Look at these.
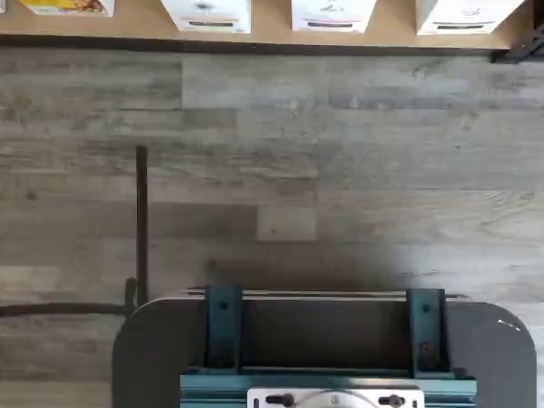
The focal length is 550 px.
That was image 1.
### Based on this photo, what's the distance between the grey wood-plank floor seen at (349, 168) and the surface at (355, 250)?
5.8 inches.

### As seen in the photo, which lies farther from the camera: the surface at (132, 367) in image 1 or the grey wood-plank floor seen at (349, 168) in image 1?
The grey wood-plank floor seen at (349, 168) in image 1.

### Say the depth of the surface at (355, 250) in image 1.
38.7 inches.

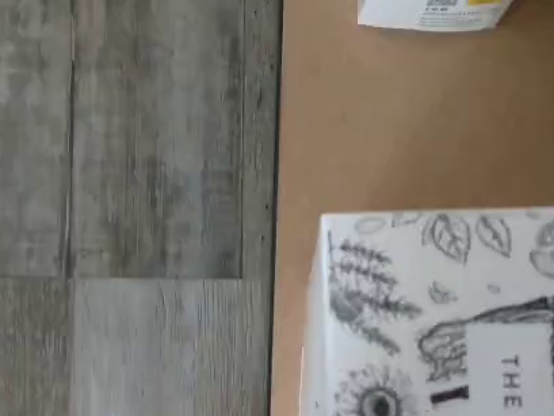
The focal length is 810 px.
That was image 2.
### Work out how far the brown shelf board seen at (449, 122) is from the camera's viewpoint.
13.4 inches.

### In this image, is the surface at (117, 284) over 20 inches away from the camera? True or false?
False.

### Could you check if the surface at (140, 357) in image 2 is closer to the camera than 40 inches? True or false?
True.

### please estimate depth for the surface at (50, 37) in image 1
37.9 inches.

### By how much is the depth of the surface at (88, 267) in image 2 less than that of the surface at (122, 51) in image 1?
24.0 inches.

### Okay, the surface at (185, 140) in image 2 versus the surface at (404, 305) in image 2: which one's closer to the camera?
The surface at (404, 305) in image 2.

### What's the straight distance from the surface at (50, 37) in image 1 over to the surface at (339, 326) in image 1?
27.4 inches.

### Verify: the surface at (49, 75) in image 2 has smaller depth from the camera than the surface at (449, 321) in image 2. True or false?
False.

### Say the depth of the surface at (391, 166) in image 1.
38.8 inches.

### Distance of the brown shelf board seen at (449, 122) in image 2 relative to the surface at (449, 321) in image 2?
8.2 inches.

